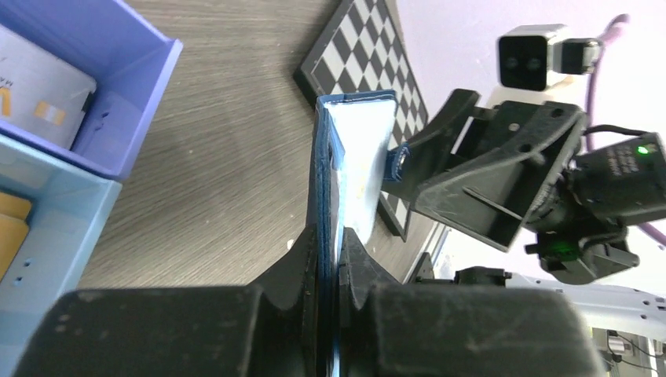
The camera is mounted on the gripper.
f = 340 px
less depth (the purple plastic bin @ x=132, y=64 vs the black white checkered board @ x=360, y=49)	the purple plastic bin
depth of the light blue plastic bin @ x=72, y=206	136 millimeters
